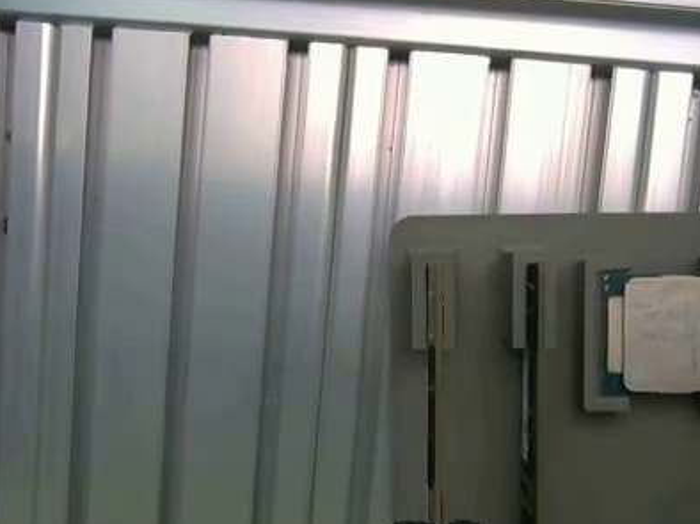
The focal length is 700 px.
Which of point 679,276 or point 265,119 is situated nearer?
point 679,276

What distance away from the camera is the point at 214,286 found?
28.9cm

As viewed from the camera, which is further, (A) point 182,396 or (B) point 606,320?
(A) point 182,396

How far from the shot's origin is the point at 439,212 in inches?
11.01

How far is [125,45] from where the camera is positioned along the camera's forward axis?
11.55 inches

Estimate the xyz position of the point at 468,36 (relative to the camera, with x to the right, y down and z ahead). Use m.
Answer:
(0.047, -0.088, 0.281)

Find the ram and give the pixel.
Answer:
(437, 411)

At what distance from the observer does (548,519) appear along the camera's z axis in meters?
0.27

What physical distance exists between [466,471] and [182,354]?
12.5 centimetres

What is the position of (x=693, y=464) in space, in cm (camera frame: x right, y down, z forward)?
(13.5, 7.9, 26.1)

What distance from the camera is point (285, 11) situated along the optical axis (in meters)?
0.29

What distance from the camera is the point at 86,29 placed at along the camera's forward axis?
0.29m

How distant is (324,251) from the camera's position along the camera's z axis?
0.28 meters

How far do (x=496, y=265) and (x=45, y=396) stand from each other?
194 millimetres

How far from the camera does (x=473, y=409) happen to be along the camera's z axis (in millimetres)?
269

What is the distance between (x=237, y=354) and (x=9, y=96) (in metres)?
0.14

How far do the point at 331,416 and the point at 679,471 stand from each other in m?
0.14

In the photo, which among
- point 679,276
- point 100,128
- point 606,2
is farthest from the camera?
point 100,128
